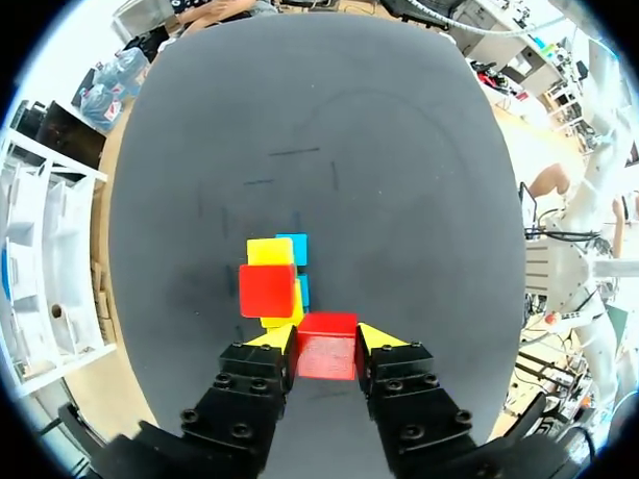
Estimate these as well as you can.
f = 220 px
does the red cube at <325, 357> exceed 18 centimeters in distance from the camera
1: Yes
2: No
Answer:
2
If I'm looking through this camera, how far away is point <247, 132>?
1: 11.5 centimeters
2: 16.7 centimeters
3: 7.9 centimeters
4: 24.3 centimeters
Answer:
4
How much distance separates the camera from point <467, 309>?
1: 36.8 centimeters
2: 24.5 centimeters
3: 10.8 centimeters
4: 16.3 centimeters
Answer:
2
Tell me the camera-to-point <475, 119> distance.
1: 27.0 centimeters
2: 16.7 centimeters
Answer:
1
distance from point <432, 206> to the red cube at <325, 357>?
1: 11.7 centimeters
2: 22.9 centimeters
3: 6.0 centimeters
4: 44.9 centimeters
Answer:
2
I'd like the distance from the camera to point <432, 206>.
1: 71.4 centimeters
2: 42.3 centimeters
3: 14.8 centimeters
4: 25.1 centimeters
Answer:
4
